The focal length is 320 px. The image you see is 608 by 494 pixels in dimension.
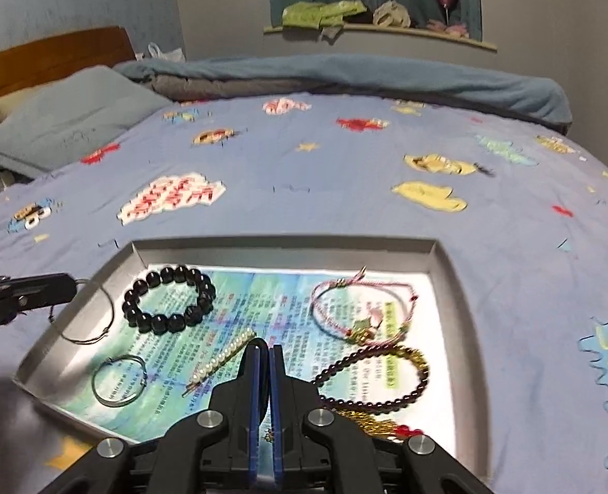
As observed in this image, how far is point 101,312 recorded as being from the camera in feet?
0.79

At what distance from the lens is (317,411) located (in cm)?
7.8

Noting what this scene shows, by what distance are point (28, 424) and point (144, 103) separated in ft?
3.82

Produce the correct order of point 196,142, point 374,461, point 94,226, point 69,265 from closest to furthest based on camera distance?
point 374,461
point 69,265
point 94,226
point 196,142

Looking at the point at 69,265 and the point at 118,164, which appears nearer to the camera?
the point at 69,265

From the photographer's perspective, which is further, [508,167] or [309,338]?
[508,167]

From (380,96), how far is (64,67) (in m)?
1.38

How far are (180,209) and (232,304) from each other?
0.21m

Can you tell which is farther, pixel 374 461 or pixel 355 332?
pixel 355 332

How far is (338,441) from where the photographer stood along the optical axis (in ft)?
0.22

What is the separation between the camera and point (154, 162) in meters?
0.59

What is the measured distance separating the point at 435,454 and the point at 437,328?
16.2 cm

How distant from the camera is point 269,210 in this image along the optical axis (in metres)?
0.38

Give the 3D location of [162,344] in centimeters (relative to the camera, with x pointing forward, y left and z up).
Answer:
(21.6, 10.6, -7.3)

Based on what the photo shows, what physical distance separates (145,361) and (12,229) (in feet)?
1.60

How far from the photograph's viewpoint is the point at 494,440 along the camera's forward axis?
0.14 meters

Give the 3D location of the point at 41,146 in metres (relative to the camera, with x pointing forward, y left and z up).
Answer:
(0.616, 0.694, 0.303)

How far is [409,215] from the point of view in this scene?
35.2 cm

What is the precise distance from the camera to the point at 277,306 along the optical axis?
24.5 cm

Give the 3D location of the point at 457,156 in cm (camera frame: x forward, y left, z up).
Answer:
(53.0, -28.8, 17.3)

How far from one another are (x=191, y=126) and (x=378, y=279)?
735mm

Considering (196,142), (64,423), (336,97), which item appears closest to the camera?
(64,423)

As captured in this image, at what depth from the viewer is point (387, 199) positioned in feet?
1.27
